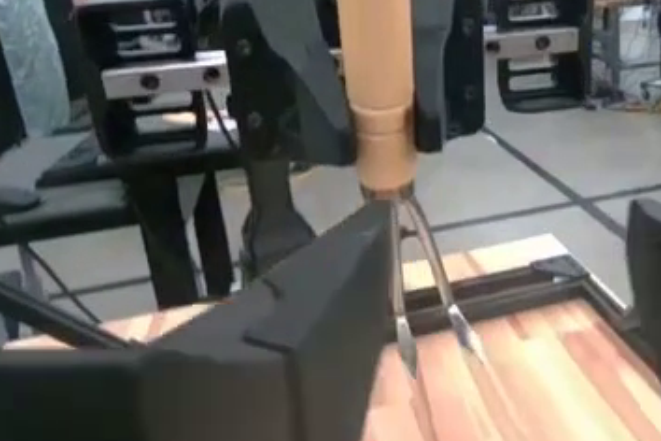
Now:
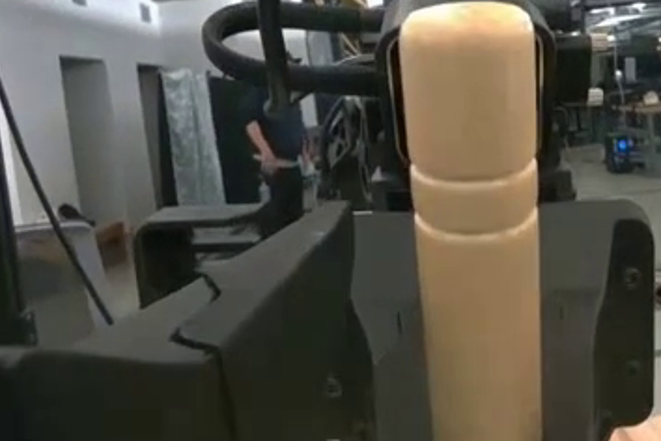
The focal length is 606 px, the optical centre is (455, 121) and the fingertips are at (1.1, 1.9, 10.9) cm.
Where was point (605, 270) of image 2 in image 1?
[450, 16]
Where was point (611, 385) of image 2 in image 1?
[456, 103]
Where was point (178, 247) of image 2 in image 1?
[105, 32]
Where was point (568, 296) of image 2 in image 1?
[426, 30]
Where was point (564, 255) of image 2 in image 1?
[423, 5]
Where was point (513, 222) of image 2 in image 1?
out of view
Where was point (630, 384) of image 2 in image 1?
[468, 105]
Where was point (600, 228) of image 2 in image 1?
out of view
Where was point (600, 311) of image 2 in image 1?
[446, 40]
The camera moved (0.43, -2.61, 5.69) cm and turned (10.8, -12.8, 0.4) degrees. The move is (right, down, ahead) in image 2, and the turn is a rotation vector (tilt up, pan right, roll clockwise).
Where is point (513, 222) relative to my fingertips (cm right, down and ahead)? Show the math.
Match in image 1: out of view, so can't triangulate
Depth by eye ≈ 7.3 cm
Right of the camera = (x − centre x) × depth ÷ focal length = (513 − 455) × 7.3 ÷ 606 = 0.7 cm
Down from the camera = (y − centre y) × depth ÷ focal length = (222 − 121) × 7.3 ÷ 606 = 1.2 cm
Offset = (right, down, depth) − fingertips = (0.7, 1.2, 7.3) − (1.1, 1.9, 10.9) = (-0.4, -0.7, -3.6) cm
Would the fingertips close on that exact spot? no
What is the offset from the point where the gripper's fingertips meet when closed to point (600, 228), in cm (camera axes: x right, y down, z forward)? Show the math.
Match in image 1: out of view, so can't triangulate
Depth by eye ≈ 14.0 cm
Right of the camera = (x − centre x) × depth ÷ focal length = (600 − 455) × 14.0 ÷ 606 = 3.3 cm
Down from the camera = (y − centre y) × depth ÷ focal length = (228 − 121) × 14.0 ÷ 606 = 2.5 cm
Offset = (right, down, depth) − fingertips = (3.3, 2.5, 14.0) − (1.1, 1.9, 10.9) = (2.2, 0.6, 3.1) cm
Would the fingertips close on that exact spot? no
